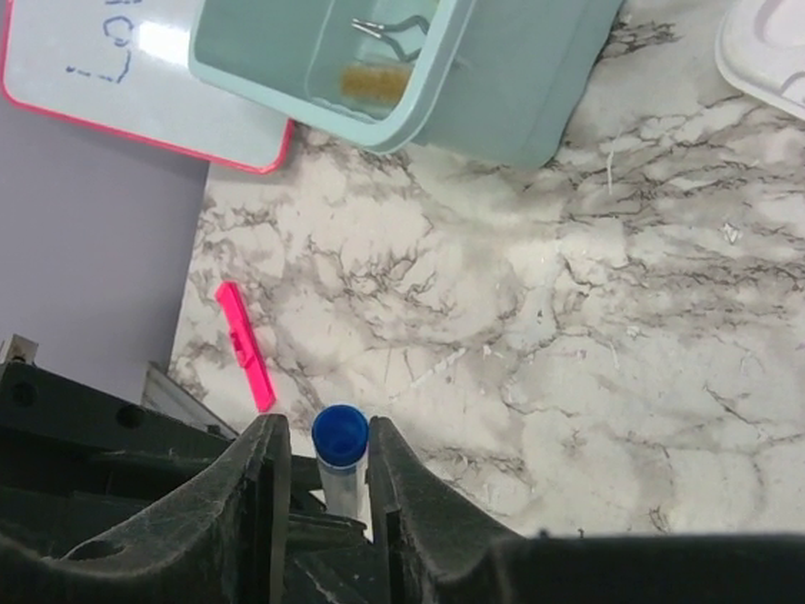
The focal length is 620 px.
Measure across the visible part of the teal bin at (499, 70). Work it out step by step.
Physical size ~ 25.2 cm
Edges: (210, 83), (585, 83)
Size in pixels = 585 - 210 = 375 px
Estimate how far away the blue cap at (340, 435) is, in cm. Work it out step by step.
Physical size ~ 1.5 cm
Edges: (340, 405), (340, 467)
Size in pixels = 467 - 405 = 62 px
Depth = focal length * physical size / size in pixels = 620 * 1.5 / 62 = 15.0 cm
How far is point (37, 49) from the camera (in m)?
0.597
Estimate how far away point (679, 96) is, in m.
0.335
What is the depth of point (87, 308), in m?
0.780
